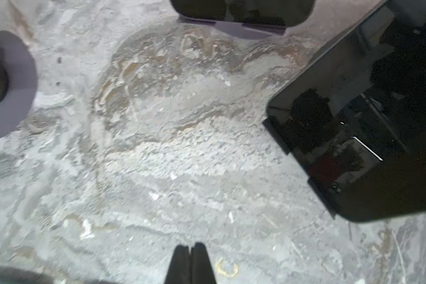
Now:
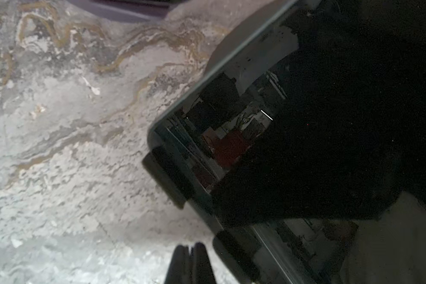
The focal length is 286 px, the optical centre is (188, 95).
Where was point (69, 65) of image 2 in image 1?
[211, 67]
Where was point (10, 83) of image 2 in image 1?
[175, 77]
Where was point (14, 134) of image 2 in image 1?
[175, 108]
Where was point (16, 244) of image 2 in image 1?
[173, 177]
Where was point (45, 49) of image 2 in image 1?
[197, 56]
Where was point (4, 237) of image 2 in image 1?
[166, 172]
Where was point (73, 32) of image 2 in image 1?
[214, 46]
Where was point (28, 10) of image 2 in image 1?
[188, 32]
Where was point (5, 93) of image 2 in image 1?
[172, 83]
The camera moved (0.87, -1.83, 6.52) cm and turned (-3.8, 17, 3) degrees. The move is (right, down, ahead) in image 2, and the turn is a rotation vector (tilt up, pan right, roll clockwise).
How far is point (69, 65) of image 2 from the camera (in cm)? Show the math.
Match in image 1: (211, 67)
Lens distortion: small
Corrected for the turn = (211, 67) rotated by (3.8, -17, -3) degrees = (123, 48)
Parallax in x = 123 - 69 = 54 px
Pixels from centre = 123 - 188 = -65 px
Depth = (focal length × move right - pixels from centre × move ahead) / parallax = (286 × 0.87 - (-65) × 6.52) / 54 = (248.82 - (-423.8)) / 54 = 672.62 / 54 = 12.5 cm
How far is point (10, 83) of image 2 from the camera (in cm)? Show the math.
Match in image 1: (175, 77)
Lens distortion: small
Corrected for the turn = (175, 77) rotated by (3.8, -17, -3) degrees = (84, 59)
Parallax in x = 84 - 10 = 74 px
Pixels from centre = 84 - 188 = -104 px
Depth = (focal length × move right - pixels from centre × move ahead) / parallax = (286 × 0.87 - (-104) × 6.52) / 74 = (248.82 - (-678.08)) / 74 = 926.9 / 74 = 12.5 cm
